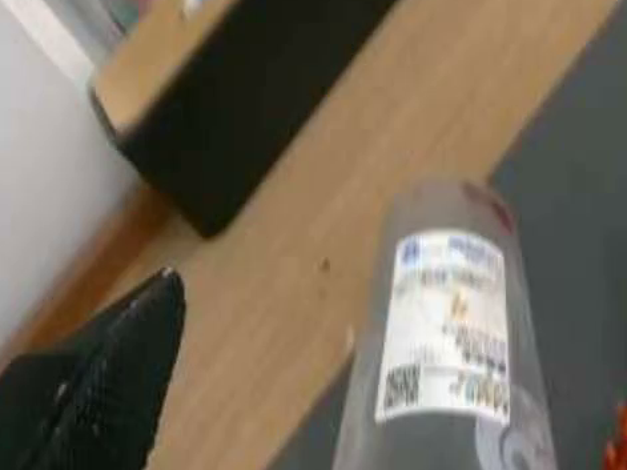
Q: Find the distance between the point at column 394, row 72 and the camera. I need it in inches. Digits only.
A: 16.2
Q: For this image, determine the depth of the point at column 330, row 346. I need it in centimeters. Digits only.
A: 33.6
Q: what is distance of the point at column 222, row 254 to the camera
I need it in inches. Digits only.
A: 16.8
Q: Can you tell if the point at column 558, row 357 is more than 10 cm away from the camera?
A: yes
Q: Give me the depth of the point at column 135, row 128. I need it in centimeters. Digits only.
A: 38.7
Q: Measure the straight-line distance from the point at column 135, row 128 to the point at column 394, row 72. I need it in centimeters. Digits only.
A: 16.0
